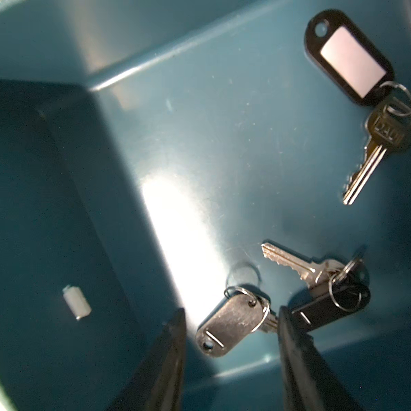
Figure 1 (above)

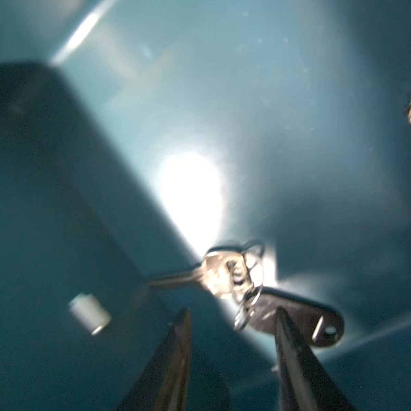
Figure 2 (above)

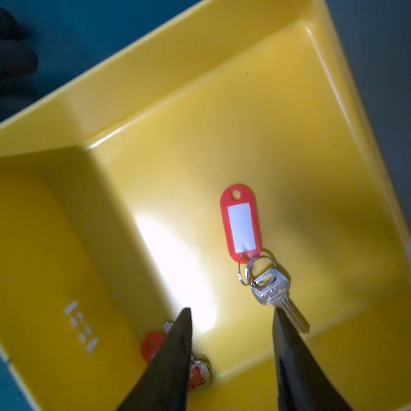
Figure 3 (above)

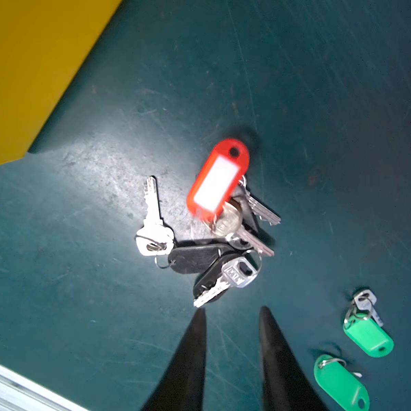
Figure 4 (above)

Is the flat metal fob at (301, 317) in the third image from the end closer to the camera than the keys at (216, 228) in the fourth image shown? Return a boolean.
true
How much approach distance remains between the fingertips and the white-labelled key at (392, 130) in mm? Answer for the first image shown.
52
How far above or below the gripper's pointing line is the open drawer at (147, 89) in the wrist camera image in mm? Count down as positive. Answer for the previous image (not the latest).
-82
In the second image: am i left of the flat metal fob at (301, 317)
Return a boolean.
true
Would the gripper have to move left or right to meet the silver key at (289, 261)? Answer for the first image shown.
right
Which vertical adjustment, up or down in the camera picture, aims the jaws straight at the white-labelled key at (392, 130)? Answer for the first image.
up
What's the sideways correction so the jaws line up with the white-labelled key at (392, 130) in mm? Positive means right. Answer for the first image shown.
80
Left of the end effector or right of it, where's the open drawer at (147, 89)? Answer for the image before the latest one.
left
